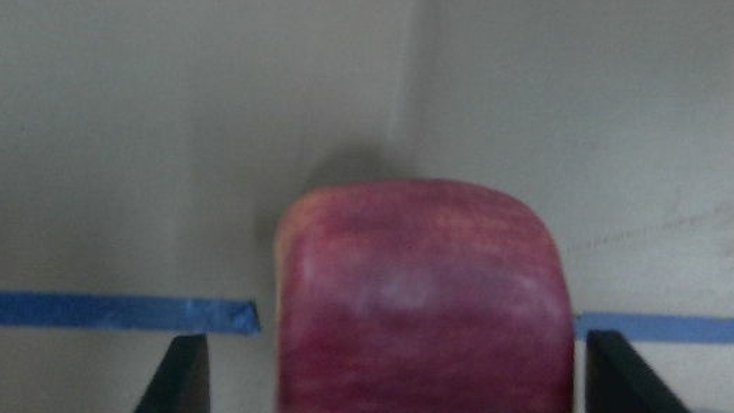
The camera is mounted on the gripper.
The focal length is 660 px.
How far off is the dark maroon apple from whoever took this picture? Reply in plain English.
Answer: Measured from the camera, the dark maroon apple is 5.6in away.
how far left right up down to get on the dark maroon apple
Reply in plain English.
Answer: Pointing the fingers straight at the dark maroon apple calls for a shift of 0.3in to the right and 0.4in up.
